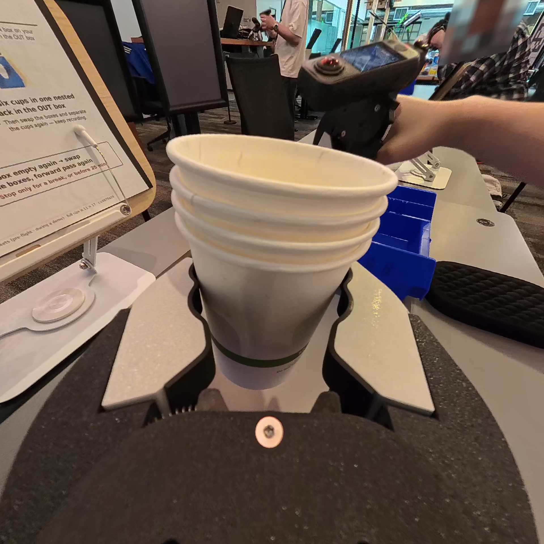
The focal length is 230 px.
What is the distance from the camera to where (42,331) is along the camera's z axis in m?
0.304

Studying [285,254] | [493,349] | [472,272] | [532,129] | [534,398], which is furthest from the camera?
[472,272]

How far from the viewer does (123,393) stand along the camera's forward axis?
0.196 ft

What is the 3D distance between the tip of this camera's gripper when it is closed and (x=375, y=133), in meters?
0.201

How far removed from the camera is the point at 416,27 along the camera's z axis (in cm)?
429.9

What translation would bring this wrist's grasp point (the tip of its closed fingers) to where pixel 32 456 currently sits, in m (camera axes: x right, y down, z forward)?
(-0.050, 0.047, -0.096)

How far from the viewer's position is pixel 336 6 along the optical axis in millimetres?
4999

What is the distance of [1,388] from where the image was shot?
25.2 cm

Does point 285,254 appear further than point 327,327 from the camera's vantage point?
No

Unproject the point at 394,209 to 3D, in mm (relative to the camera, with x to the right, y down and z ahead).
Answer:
(246, -126, 459)

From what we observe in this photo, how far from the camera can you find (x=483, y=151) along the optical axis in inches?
10.12

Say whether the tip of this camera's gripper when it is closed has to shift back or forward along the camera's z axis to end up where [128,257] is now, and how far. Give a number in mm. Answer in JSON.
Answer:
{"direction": "forward", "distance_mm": 281}

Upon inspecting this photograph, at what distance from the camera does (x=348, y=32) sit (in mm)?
4785

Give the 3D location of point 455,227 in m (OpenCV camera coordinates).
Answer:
(0.418, -0.101, 0.519)

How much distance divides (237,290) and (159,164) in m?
3.268

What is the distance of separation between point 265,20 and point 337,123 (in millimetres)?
2983

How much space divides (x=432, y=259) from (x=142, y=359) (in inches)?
12.47

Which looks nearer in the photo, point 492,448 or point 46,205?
point 492,448

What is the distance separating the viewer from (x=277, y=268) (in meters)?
0.075

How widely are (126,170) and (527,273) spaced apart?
2.173 ft

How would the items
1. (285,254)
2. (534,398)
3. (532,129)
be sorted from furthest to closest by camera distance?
(534,398), (532,129), (285,254)

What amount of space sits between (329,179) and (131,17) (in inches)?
211.12

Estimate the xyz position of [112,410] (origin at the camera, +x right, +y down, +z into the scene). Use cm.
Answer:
(-3.9, 3.4, 5.6)

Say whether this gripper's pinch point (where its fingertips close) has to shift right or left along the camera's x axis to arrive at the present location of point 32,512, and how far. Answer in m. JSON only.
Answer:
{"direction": "left", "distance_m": 0.042}

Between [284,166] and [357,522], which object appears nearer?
[357,522]

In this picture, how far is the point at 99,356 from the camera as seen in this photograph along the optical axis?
69mm

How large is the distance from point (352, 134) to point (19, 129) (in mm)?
330
